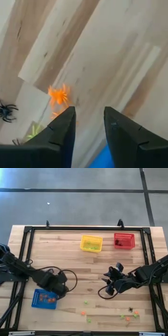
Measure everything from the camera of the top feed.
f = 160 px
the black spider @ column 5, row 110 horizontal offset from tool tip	left: 10 centimeters
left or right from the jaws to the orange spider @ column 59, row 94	left
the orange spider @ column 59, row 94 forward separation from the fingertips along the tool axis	8 centimeters
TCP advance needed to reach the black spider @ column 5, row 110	8 centimeters
